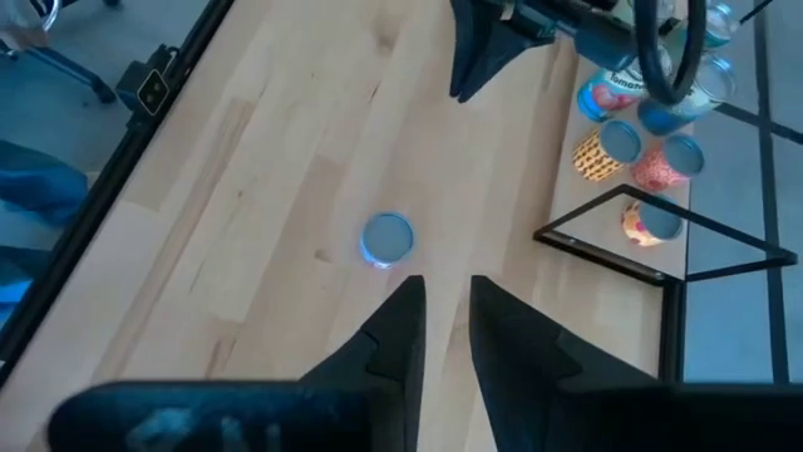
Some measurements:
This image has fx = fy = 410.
From the fingertips, how far forward (along the gripper axis) is the can at (385, 239)? Give it in cm. Return JSON. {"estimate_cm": 37.1}
How far left or right should I steer the arm to line up with the can at (385, 239)? Give it in cm. Return JSON. Positive means right. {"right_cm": -2.8}
